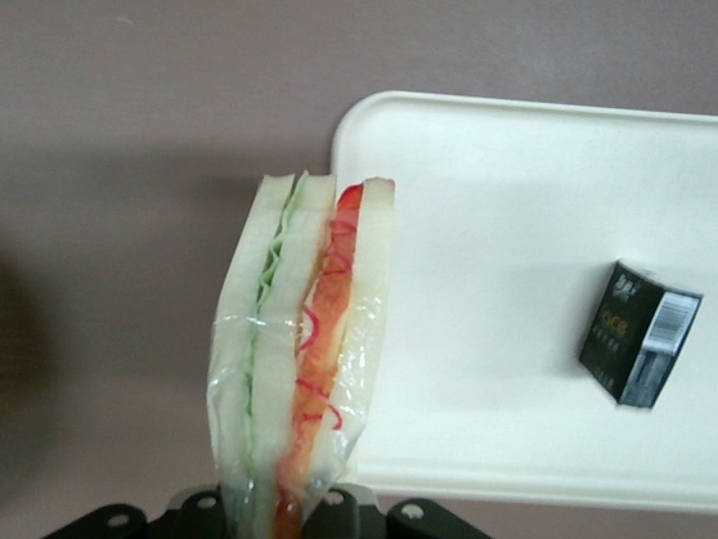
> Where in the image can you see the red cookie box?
I can't tell, because I don't see any red cookie box.
> is the surface at x=64, y=61 closer than 12 cm to the camera
Nope.
> Give the pixel coordinates of the sandwich.
x=301, y=354
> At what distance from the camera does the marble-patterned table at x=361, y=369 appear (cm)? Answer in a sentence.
I can't tell, because I don't see any marble-patterned table.
> Say the depth of the barcode. Report lengths in cm. Tell me briefly.
Measured from the camera, the barcode is 26.5 cm away.
> Find the tray and give the pixel.
x=512, y=184
